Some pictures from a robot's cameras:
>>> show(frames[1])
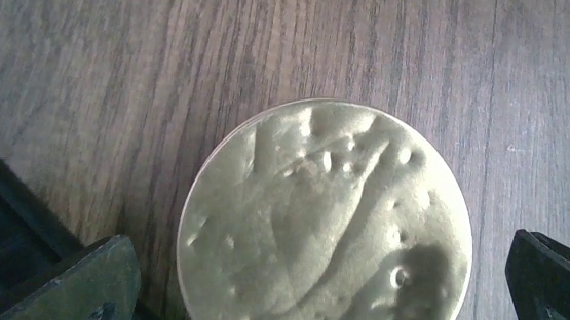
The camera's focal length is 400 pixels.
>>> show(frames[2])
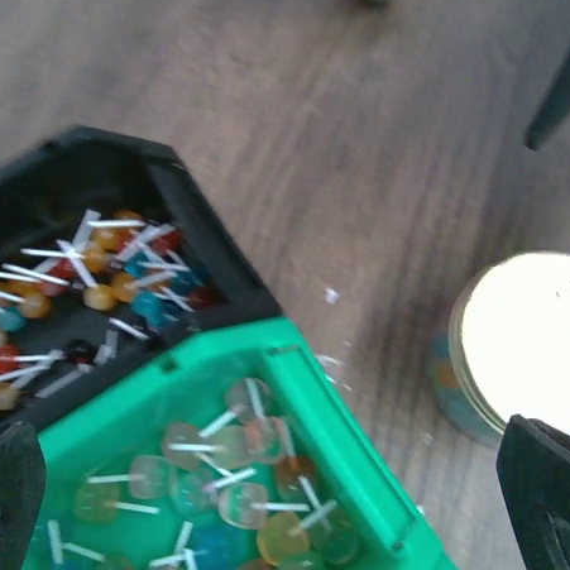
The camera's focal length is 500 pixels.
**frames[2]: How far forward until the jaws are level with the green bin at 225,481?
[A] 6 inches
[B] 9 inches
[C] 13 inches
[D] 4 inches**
D

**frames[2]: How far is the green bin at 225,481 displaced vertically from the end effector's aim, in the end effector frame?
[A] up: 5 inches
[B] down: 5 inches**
B

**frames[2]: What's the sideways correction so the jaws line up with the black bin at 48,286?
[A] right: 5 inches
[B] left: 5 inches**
B

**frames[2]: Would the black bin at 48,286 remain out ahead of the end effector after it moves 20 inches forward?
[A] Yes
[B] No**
B

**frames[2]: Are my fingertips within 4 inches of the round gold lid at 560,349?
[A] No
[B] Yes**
A

